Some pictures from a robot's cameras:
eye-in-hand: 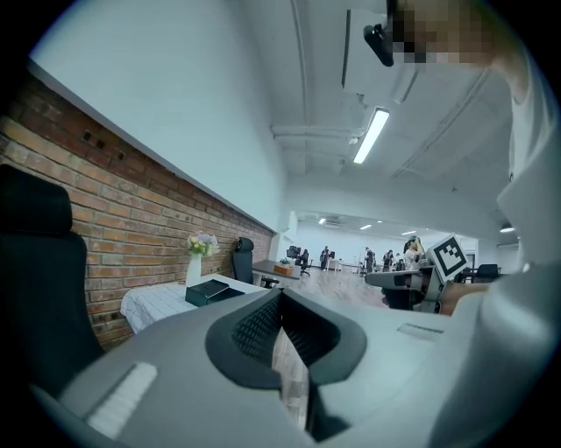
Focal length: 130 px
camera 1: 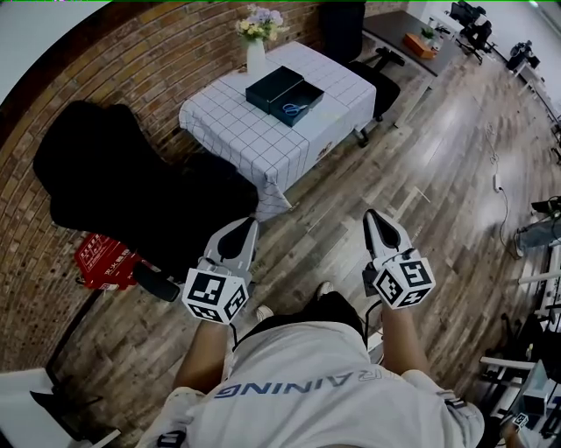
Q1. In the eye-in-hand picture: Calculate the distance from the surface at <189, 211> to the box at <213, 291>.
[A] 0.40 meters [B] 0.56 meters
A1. B

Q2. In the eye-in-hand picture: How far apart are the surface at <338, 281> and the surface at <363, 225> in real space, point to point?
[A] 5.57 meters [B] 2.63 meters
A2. B

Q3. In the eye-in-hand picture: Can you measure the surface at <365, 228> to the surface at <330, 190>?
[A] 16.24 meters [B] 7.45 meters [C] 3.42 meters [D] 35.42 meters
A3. C

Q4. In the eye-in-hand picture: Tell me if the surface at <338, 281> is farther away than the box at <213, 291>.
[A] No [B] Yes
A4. B

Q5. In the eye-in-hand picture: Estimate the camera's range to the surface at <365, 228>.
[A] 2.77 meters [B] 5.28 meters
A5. B

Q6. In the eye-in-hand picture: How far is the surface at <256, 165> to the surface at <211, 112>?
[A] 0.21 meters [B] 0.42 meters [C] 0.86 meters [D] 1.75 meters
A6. C

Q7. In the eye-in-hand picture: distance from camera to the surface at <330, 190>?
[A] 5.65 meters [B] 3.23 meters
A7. B

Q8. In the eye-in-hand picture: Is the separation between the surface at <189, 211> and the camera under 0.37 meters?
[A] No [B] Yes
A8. A

